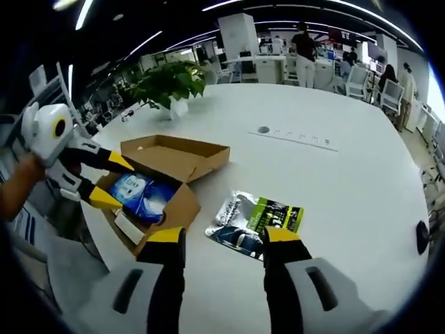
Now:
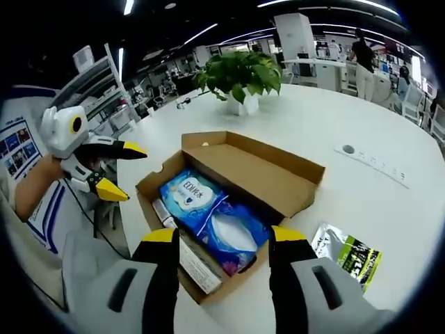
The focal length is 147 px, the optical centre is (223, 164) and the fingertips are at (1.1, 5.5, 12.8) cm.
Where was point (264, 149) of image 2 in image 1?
[181, 143]
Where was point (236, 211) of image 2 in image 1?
[158, 190]
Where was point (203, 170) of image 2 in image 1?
[138, 167]
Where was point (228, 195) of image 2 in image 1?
[153, 181]
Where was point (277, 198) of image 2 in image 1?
[181, 173]
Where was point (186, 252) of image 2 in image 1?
[127, 223]
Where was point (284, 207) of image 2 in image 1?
[183, 177]
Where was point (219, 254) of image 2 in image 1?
[149, 221]
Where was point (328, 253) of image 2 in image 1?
[240, 214]
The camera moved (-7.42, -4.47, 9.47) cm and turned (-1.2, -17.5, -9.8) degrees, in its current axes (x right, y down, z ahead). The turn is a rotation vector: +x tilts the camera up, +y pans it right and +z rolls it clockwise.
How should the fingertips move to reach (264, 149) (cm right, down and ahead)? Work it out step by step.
In image 1: (181, 143)
Lens distortion: too large to triangulate
Depth by eye ≈ 34.9 cm
Right of the camera ≈ 10.1 cm
Down from the camera ≈ -3.6 cm
Offset = (right, down, depth) - fingertips = (10.1, -3.6, 34.9) - (1.1, 5.5, 12.8) = (9.0, -9.1, 22.1) cm
Between the fingers? no
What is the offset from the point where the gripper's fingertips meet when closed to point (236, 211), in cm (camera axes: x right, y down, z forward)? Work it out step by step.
In image 1: (158, 190)
Lens distortion: too large to triangulate
Depth by eye ≈ 22.7 cm
Right of the camera ≈ 2.1 cm
Down from the camera ≈ 7.6 cm
Offset = (right, down, depth) - fingertips = (2.1, 7.6, 22.7) - (1.1, 5.5, 12.8) = (1.0, 2.1, 9.9) cm
Between the fingers? no
